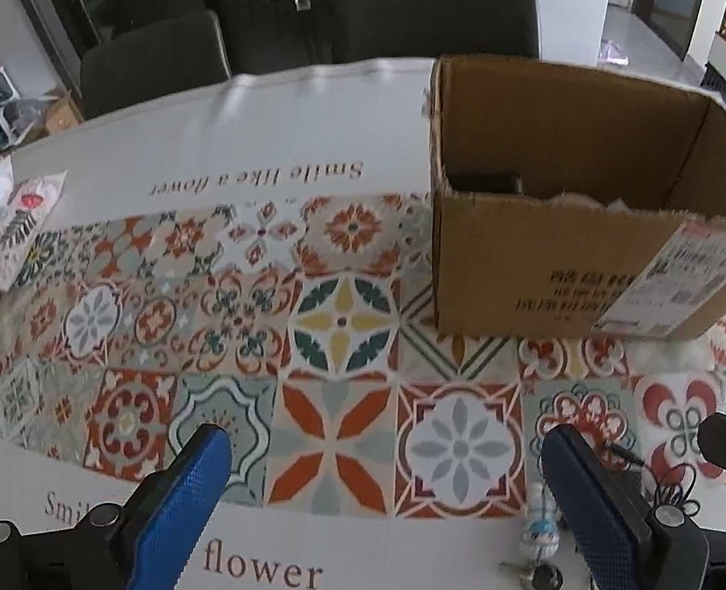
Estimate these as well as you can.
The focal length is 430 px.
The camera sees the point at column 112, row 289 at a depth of 40 cm.
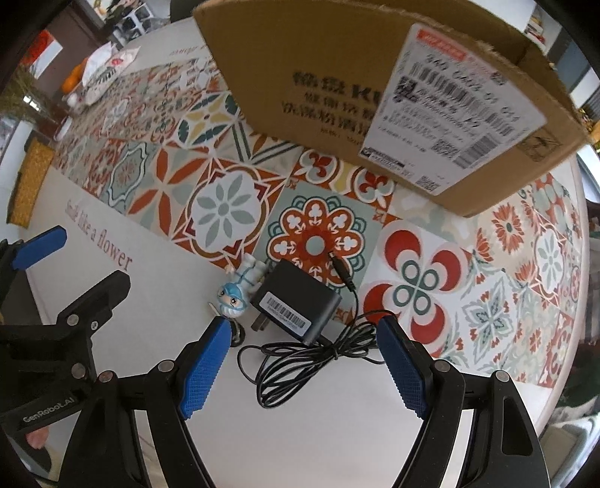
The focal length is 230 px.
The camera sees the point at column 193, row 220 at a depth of 20 cm.
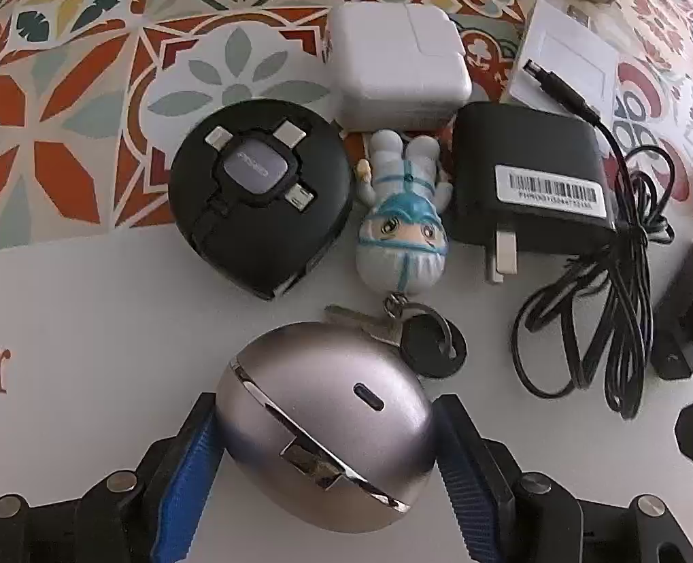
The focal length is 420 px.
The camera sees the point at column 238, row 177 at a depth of 11 cm.
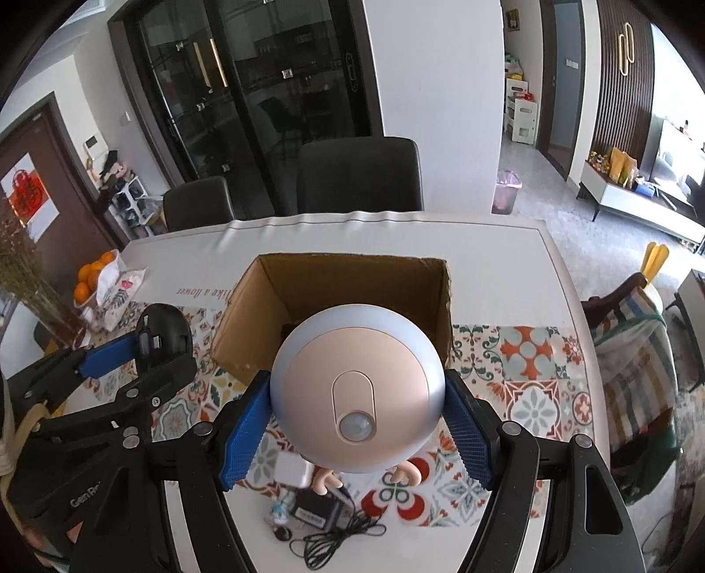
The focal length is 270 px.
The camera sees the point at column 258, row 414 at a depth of 9 cm.
